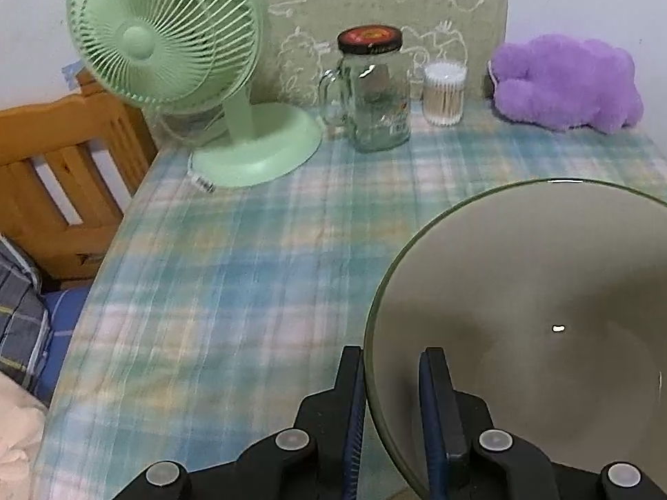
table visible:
YES
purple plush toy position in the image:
[565, 84]
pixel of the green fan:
[165, 22]
